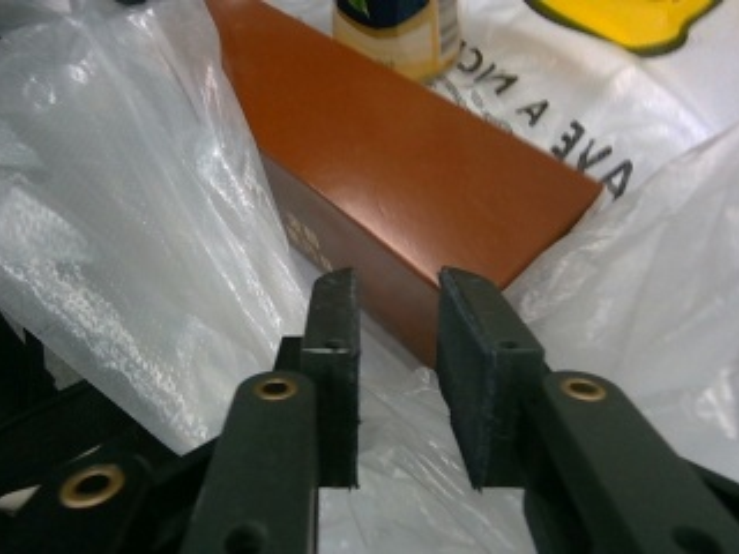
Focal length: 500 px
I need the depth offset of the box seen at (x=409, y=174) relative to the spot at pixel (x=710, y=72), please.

About -8.9 centimeters.

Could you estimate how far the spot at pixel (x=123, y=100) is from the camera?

16.5 centimeters, roughly.

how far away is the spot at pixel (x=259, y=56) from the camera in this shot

Roughly 16.0 centimeters from the viewpoint.

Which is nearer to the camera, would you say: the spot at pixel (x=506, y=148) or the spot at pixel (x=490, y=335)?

Pretty sure it's the spot at pixel (x=490, y=335).

